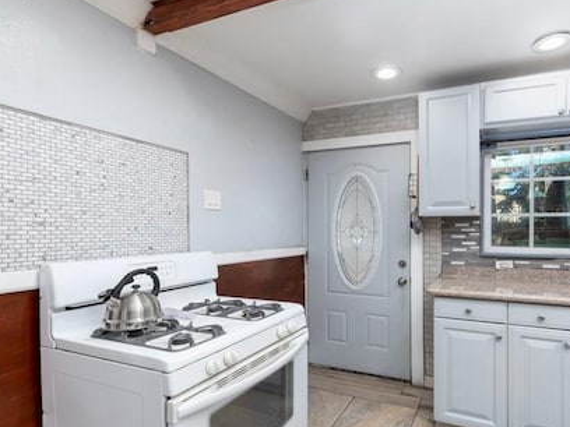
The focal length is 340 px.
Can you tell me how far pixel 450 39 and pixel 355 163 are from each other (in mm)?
1236

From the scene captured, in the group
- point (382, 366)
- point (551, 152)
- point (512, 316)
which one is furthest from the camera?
point (382, 366)

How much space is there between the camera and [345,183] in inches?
117

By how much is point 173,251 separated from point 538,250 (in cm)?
240

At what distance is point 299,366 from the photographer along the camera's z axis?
5.20 ft

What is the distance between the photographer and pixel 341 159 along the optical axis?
9.89 ft

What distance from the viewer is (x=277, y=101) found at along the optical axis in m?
2.78

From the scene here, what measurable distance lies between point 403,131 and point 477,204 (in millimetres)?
891

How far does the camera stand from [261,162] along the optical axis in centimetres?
269

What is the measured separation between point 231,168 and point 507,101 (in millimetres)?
1861

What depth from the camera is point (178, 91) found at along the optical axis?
209 cm

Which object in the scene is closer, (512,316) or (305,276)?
(512,316)

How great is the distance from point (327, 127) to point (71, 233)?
2.12 meters

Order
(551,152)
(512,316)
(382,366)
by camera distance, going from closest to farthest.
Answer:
1. (512,316)
2. (551,152)
3. (382,366)

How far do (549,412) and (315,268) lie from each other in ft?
6.58

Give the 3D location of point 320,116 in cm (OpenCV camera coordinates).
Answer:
(36, -86, 313)

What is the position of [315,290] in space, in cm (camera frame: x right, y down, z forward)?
(31, 72, 310)

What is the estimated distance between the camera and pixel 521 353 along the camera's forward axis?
1640 mm

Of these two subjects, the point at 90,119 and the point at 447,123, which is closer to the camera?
the point at 90,119

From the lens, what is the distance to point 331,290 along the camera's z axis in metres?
3.01

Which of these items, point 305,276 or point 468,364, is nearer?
point 468,364

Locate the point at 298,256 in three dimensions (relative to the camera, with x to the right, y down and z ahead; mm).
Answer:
(151, 388, 3038)

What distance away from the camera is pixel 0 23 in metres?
1.48
